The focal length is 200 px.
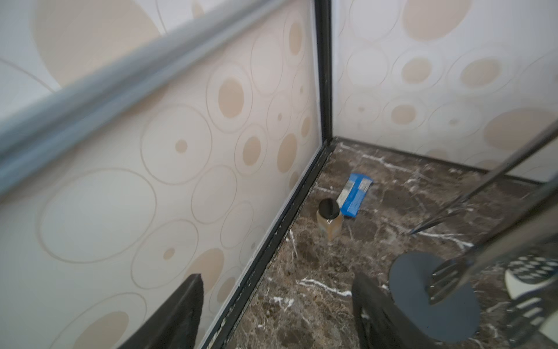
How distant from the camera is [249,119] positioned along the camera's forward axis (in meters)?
0.372

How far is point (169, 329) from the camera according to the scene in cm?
6.7

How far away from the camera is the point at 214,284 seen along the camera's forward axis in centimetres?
41.9

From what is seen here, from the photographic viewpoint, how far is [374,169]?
0.561 metres

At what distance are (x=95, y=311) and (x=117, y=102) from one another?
0.235 meters

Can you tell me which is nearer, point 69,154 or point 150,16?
point 69,154

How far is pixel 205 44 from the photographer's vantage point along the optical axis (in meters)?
0.240

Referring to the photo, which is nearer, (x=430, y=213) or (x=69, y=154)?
(x=69, y=154)

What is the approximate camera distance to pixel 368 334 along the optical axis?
8.1 centimetres

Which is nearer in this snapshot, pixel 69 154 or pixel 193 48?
pixel 69 154

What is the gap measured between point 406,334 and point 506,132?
0.631 meters

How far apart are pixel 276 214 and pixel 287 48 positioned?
0.400m

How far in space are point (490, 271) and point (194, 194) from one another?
55.4 cm

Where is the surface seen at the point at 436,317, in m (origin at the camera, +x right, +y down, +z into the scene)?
(0.280, 0.235, 0.340)

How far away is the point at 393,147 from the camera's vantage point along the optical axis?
616 millimetres

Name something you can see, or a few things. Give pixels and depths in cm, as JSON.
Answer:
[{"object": "blue packet", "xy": [353, 195], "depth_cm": 51.0}, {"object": "small brown jar", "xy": [329, 219], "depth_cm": 40.0}]

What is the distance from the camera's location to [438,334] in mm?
327

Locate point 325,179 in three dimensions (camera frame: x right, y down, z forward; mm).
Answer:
(144, 16, 577)
